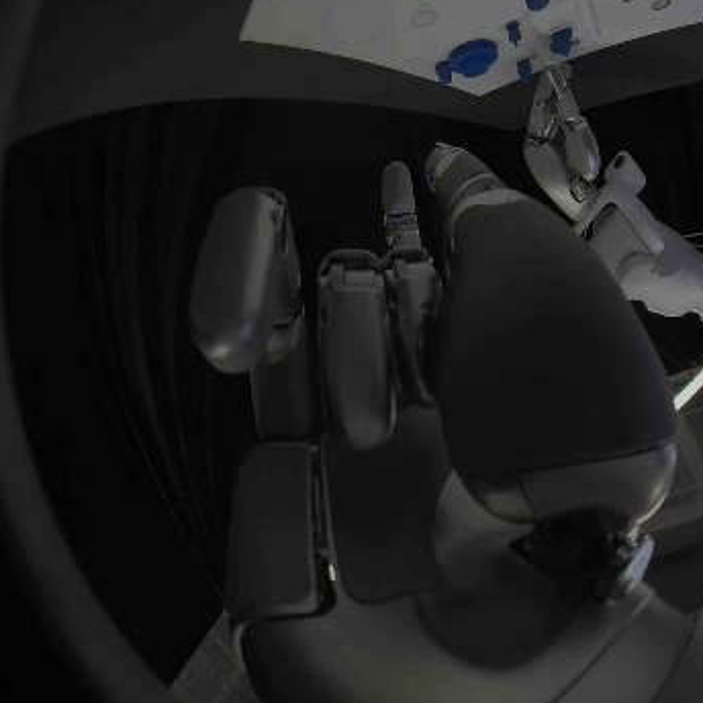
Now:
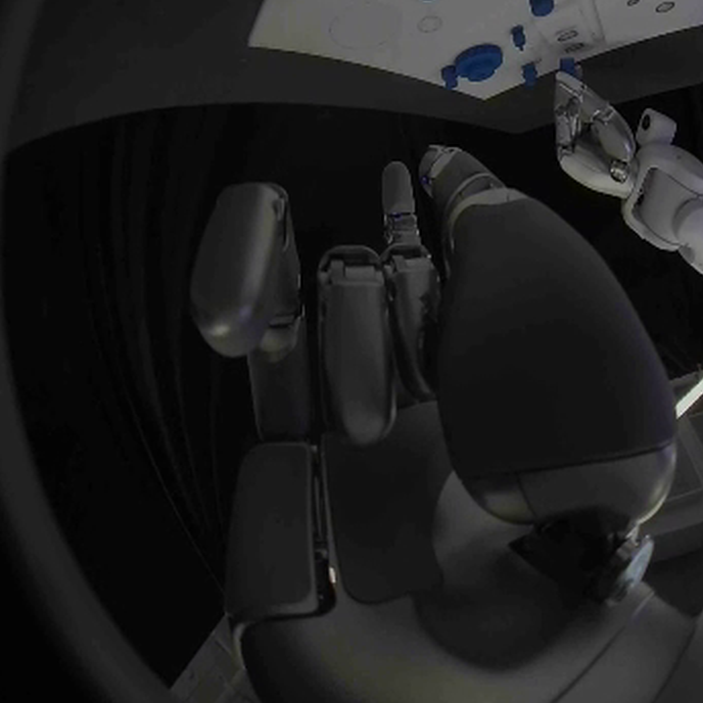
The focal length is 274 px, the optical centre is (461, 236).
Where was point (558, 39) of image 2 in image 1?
[554, 35]
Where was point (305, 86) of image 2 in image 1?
[298, 81]
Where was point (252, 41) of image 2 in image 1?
[243, 36]
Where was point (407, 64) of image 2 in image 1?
[401, 59]
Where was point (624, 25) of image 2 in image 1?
[620, 22]
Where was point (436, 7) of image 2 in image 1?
[430, 0]
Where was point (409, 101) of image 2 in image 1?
[403, 97]
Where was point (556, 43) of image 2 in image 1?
[552, 39]
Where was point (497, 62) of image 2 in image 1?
[492, 58]
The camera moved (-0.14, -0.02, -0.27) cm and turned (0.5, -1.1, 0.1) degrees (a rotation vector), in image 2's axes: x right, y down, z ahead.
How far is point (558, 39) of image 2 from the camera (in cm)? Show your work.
Match in image 1: (554, 35)
Lens distortion: too large to triangulate
Depth by eye: about 28.4 cm
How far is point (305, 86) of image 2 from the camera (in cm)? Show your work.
Match in image 1: (298, 81)
Lens distortion: too large to triangulate
Depth by eye: about 27.5 cm
